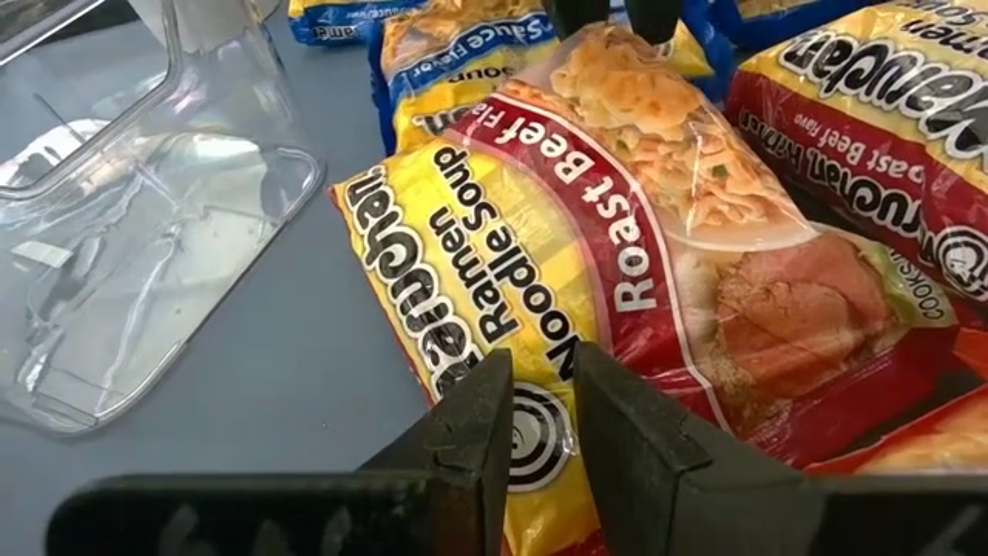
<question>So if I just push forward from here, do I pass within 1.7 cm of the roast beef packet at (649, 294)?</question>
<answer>no</answer>
